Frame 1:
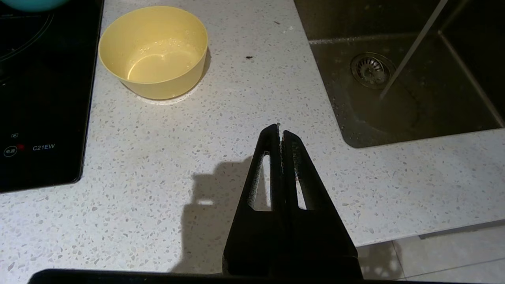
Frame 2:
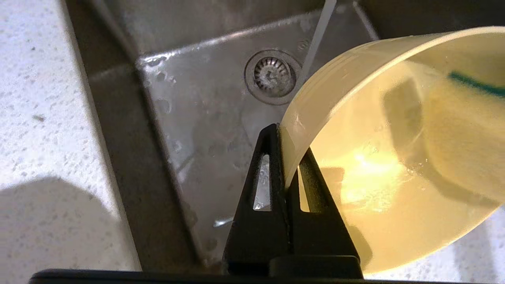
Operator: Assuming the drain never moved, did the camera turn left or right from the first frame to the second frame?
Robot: Right.
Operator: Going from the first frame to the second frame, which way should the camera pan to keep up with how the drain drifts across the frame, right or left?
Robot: Left.
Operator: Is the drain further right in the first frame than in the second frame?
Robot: Yes.
